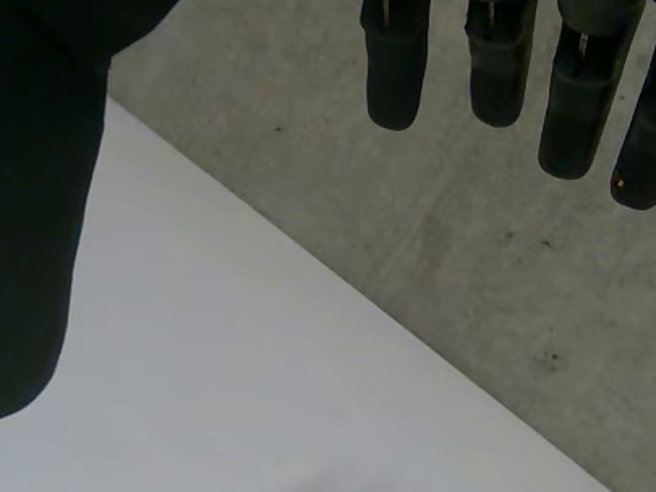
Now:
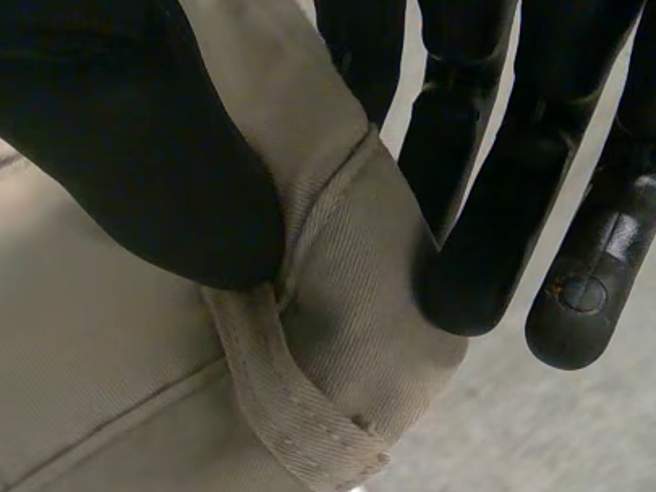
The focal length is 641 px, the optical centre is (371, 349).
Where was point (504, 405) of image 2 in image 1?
[583, 243]
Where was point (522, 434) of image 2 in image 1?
[611, 264]
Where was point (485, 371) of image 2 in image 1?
[553, 217]
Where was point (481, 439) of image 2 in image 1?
[571, 284]
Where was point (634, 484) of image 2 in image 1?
out of view
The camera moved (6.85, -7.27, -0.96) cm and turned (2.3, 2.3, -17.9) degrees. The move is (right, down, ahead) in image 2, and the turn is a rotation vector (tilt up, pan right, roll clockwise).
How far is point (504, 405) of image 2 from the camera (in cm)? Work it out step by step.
Same point in image 1: (583, 243)
Lens distortion: small
Without the rotation = (583, 243) rotated by (-2.3, -2.3, 17.9) degrees = (572, 335)
Parallax in y = 335 - 405 = -70 px
Pixels from centre = 335 - 349 = -14 px
Depth = (focal length * move down - pixels from centre * move ahead) / parallax = (641 * (-7.27) - (-14) * (-0.96)) / (-70) = (-4660.07 - 13.44) / (-70) = -4673.51 / (-70) = 66.8 cm
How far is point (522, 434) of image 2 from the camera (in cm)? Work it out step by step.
Same point in image 1: (611, 264)
Lens distortion: small
Without the rotation = (611, 264) rotated by (-2.3, -2.3, 17.9) degrees = (592, 363)
Parallax in y = 363 - 434 = -71 px
Pixels from centre = 363 - 349 = 14 px
Depth = (focal length * move down - pixels from centre * move ahead) / parallax = (641 * (-7.27) - 14 * (-0.96)) / (-71) = (-4660.07 - (-13.44)) / (-71) = -4646.63 / (-71) = 65.4 cm
